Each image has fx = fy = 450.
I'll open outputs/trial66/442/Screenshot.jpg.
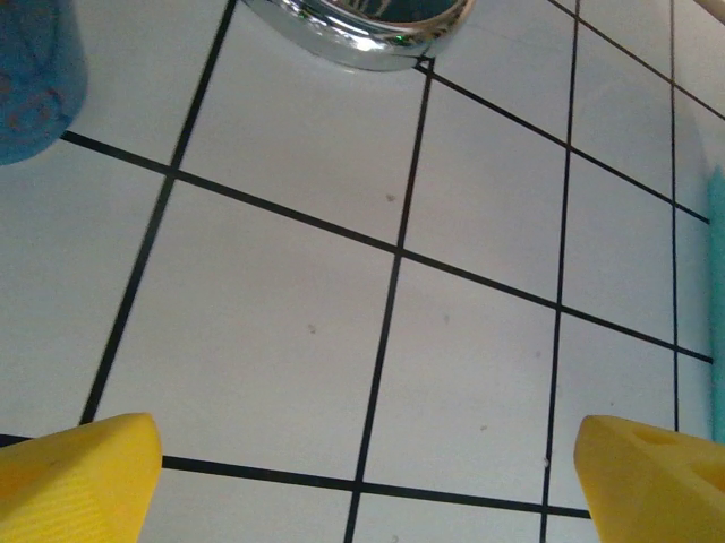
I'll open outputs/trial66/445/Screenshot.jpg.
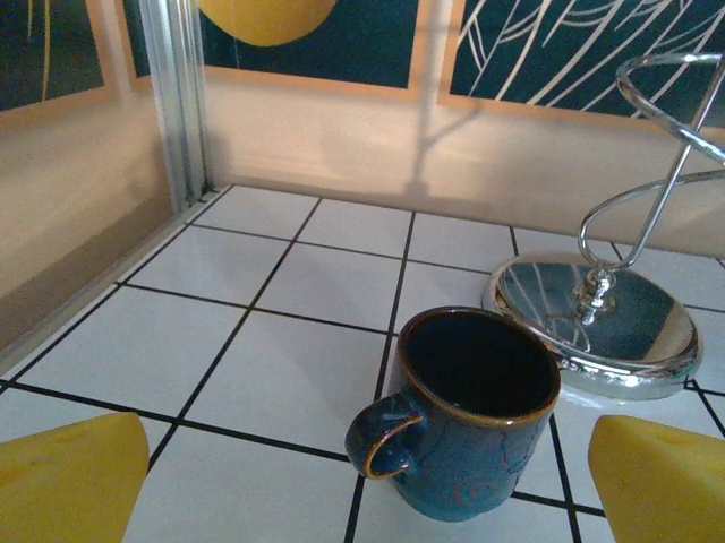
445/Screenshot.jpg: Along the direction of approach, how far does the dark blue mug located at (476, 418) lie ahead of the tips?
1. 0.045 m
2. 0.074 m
1
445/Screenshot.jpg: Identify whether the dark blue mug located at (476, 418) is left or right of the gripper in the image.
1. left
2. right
2
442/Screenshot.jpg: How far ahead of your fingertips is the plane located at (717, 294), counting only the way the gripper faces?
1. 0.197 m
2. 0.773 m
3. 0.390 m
1
